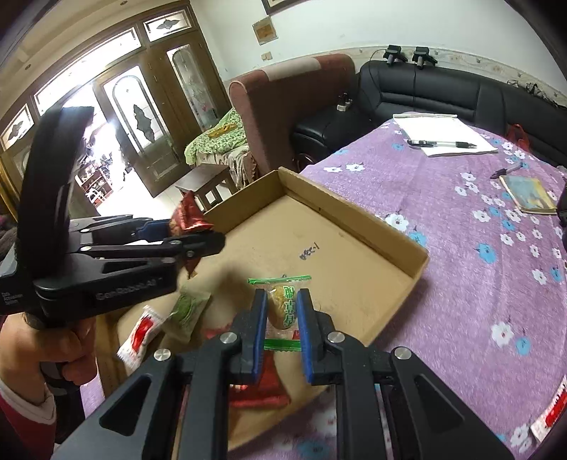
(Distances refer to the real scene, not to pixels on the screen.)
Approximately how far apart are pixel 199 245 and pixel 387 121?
1.584 ft

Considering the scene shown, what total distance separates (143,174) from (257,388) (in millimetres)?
3057

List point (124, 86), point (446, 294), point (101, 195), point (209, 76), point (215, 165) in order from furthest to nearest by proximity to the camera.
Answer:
point (101, 195) → point (209, 76) → point (124, 86) → point (215, 165) → point (446, 294)

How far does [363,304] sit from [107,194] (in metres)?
4.908

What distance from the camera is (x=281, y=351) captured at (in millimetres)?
154

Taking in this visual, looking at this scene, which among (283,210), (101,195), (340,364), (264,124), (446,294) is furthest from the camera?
(101,195)

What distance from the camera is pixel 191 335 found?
0.580 ft

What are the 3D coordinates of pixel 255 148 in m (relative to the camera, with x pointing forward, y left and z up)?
(1.233, 0.161, 0.545)

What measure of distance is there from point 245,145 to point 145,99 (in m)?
1.815

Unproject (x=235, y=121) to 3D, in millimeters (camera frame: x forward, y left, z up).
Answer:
(2131, 520, 1298)

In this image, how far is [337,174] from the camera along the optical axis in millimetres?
289

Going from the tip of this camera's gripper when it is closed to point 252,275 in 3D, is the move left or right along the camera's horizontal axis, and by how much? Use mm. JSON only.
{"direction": "left", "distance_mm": 30}

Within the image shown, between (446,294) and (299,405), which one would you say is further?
(446,294)

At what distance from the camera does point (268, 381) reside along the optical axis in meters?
0.129

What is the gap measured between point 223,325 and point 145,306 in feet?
0.329

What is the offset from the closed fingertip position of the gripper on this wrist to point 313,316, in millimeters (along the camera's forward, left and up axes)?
(-41, -12, 3)

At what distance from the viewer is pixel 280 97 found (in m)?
1.034

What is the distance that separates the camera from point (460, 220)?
0.187m

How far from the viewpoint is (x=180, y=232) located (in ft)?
0.504

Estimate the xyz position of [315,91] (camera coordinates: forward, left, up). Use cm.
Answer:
(113.7, -20.7, 92.2)

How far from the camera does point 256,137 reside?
115.1cm

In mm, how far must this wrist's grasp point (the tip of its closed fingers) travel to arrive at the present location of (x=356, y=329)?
71

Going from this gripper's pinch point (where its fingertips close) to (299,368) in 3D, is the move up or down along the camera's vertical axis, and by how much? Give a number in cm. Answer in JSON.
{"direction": "down", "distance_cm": 6.2}

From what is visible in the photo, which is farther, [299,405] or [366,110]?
[366,110]

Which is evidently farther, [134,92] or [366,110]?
[134,92]

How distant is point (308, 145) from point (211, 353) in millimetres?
1237

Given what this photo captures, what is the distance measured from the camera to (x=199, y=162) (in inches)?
81.07
